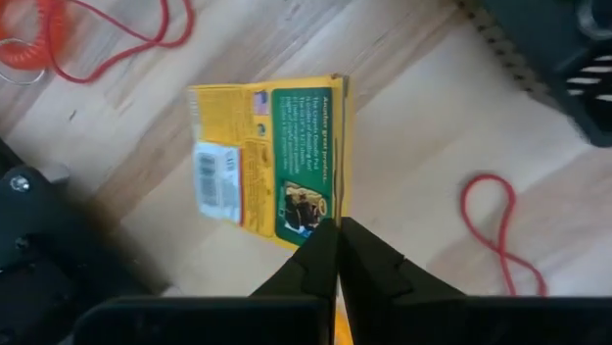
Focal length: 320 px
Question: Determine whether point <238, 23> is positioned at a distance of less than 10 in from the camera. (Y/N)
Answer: Y

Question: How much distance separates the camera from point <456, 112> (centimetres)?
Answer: 16.0 cm

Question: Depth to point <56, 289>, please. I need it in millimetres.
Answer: 174 mm

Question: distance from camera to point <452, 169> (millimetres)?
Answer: 167 mm

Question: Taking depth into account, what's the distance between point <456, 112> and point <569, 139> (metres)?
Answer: 0.057 m

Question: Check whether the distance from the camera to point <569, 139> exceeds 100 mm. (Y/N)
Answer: Y

